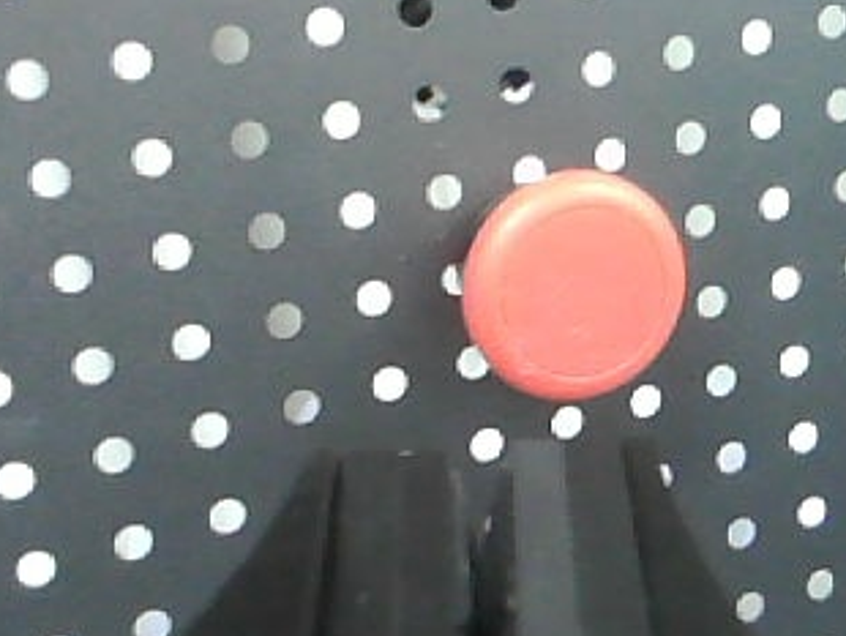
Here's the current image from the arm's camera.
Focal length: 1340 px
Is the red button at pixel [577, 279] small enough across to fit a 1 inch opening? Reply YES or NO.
NO
